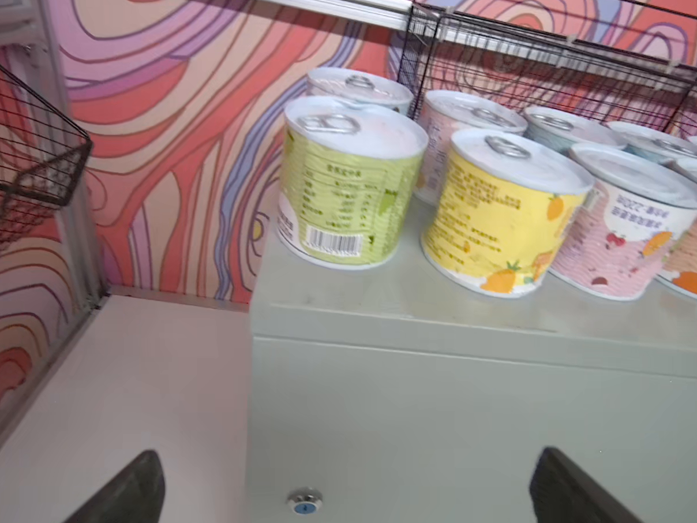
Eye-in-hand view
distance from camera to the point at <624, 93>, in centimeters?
52.4cm
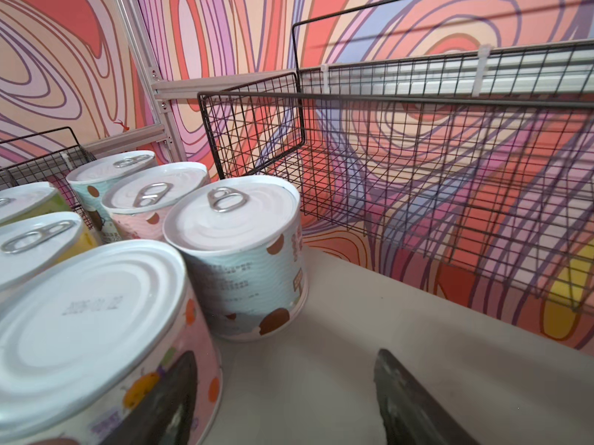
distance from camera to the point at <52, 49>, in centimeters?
42.9cm
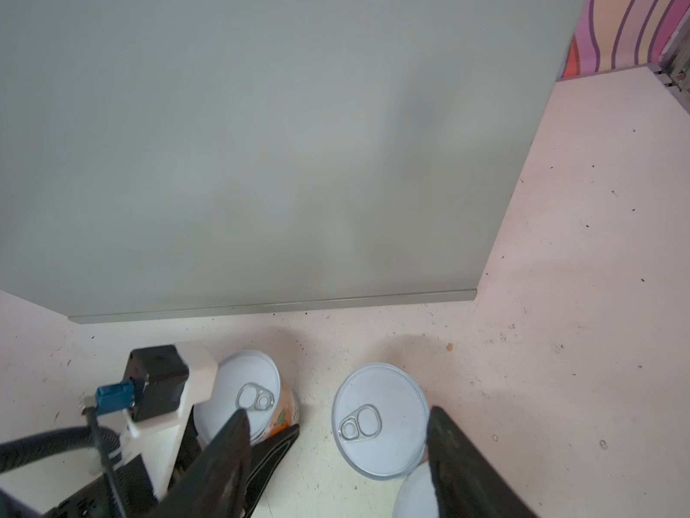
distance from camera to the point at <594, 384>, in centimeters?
25.8cm
